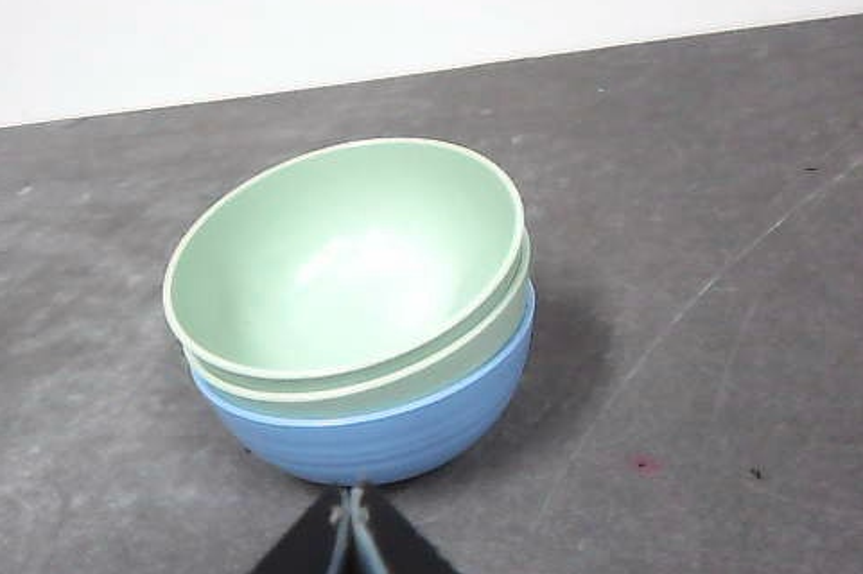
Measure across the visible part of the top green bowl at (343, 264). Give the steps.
Real size ≈ 13.1 cm
Opposite edges: (167, 315), (520, 211)
Size in pixels = √((520 − 167)² + (315 − 211)²) = 368 px
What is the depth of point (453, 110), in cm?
65.7
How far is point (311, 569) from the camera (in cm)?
9.8
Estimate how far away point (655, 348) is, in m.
0.35
